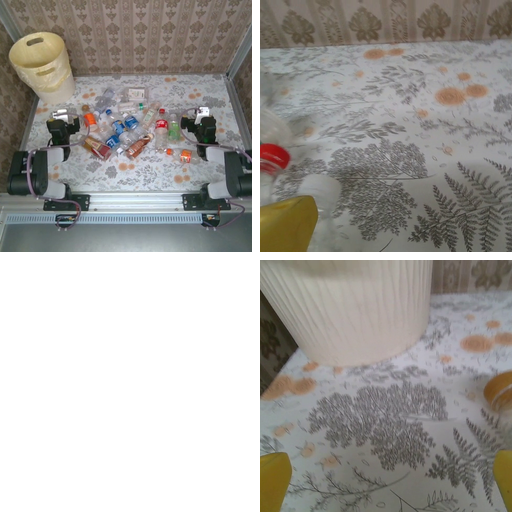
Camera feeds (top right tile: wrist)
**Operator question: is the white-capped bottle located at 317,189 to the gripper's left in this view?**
Yep.

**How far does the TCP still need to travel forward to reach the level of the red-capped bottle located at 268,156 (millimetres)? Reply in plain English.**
The fingertips would draw level with the red-capped bottle located at 268,156 after a forward move of 84mm.

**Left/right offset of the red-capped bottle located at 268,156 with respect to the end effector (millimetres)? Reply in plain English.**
In the left-right direction, the red-capped bottle located at 268,156 is displaced from the claw by 132mm to the left.

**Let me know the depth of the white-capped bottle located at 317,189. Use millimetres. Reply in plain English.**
The estimated depth of the white-capped bottle located at 317,189 from the camera is 162mm.

